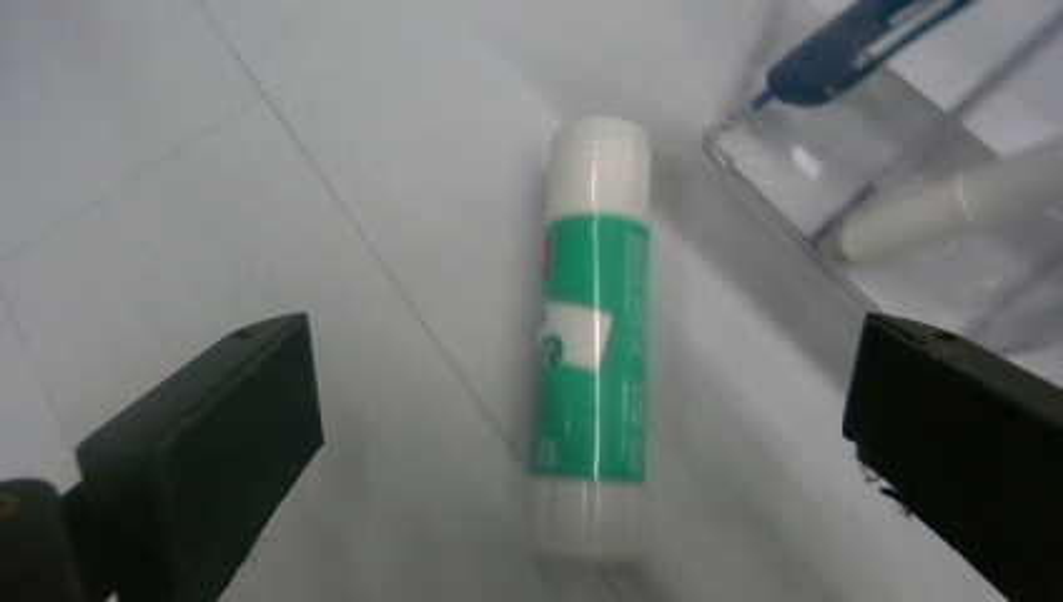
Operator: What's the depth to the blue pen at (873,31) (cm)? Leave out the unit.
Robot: 11.4
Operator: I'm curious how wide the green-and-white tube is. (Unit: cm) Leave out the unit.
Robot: 2.2
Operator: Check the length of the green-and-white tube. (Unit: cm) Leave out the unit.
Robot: 9.6
